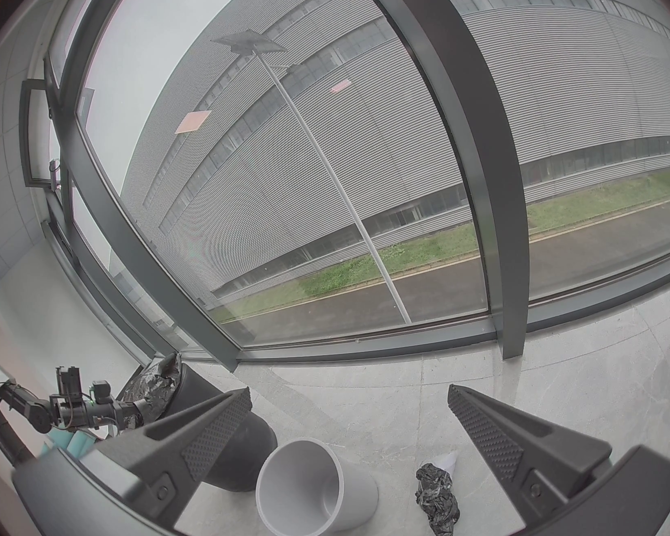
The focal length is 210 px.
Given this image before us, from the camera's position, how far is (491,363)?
1.634ft

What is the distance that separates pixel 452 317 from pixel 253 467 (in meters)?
0.85

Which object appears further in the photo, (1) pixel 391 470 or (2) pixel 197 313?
(2) pixel 197 313

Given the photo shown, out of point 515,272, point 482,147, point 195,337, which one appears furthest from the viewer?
point 195,337

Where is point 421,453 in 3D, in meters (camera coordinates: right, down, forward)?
(0.227, 0.491, 0.407)

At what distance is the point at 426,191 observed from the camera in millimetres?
459

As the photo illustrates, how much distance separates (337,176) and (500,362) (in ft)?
2.31

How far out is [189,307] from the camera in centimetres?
107.8

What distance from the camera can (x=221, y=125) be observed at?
494mm

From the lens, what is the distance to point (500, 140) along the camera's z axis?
24.2 centimetres

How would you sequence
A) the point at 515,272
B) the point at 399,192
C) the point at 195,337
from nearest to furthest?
1. the point at 515,272
2. the point at 399,192
3. the point at 195,337

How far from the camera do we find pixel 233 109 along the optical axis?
0.46m

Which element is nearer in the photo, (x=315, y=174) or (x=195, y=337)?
(x=315, y=174)

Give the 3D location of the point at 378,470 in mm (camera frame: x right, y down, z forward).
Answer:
(113, 557, 418)

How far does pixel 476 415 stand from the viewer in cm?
5.8

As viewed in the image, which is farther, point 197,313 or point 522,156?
point 197,313

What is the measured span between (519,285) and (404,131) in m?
0.42

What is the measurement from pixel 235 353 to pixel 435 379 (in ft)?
3.90

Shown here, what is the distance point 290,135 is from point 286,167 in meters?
0.08

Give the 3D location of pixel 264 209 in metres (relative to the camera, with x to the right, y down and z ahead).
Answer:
(-0.213, -0.176, 0.613)

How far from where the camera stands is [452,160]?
1.327ft

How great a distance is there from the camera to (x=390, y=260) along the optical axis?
59.2cm

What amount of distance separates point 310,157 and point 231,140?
247 mm
